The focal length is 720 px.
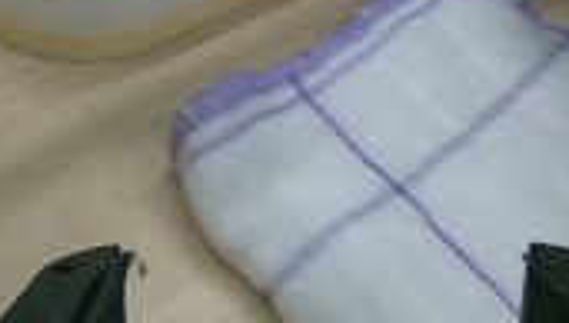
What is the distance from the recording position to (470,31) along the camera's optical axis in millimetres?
221

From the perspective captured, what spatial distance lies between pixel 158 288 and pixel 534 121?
0.383 feet

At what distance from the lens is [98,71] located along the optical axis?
18.4 centimetres

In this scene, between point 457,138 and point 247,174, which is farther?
point 457,138

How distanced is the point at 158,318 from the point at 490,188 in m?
0.092

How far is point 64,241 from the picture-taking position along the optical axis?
15.1 cm

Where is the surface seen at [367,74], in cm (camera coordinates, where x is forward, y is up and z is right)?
(20.1, 2.3, 2.2)

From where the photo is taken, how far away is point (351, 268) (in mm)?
161

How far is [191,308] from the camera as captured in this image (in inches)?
5.82

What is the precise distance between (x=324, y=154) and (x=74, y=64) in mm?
66

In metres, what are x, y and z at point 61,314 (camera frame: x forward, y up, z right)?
(0.077, -0.017, -0.024)

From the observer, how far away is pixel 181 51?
0.634 feet

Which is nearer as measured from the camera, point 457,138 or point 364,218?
point 364,218

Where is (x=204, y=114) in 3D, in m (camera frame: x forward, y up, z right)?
(0.174, 0.011, -0.019)

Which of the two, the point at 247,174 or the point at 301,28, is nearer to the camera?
the point at 247,174

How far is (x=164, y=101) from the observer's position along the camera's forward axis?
0.596ft

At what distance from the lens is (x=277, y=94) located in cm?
18.7

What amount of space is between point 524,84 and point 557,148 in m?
0.023

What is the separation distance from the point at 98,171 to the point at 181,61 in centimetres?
4.2

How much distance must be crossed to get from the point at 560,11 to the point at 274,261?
141 mm

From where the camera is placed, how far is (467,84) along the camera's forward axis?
0.207 meters
